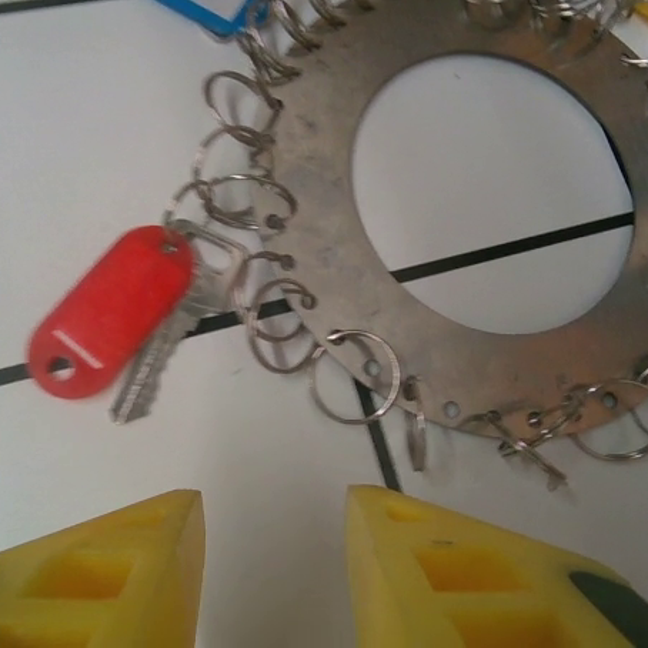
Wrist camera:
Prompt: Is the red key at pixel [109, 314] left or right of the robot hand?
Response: left

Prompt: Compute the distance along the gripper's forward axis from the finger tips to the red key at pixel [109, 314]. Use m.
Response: approximately 0.051 m

